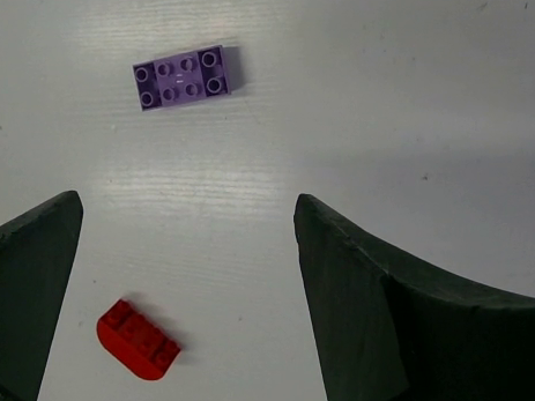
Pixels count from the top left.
Prompt: How long is the red lego at (138, 338) from one end to the other? Measure in cm. Leave out the unit.
Response: 6.1

Prompt: Jaw opening for the purple lego at (184, 78)? Measure in cm. Leave out the unit.
Response: 3.1

Prompt: gripper aperture needed for the red lego at (138, 338)? Measure in cm. Leave out the unit.
Response: 3.8

Prompt: Which object, the purple lego at (184, 78) or the red lego at (138, 338), has more distance to the camera?
Response: red lego

